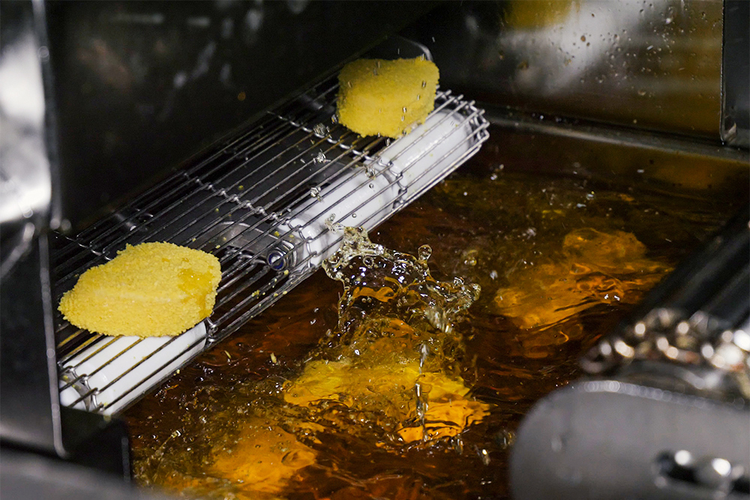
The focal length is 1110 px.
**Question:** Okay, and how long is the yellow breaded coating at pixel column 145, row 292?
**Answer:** 11.0 cm

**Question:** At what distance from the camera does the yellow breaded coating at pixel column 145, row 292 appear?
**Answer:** 74.7 cm

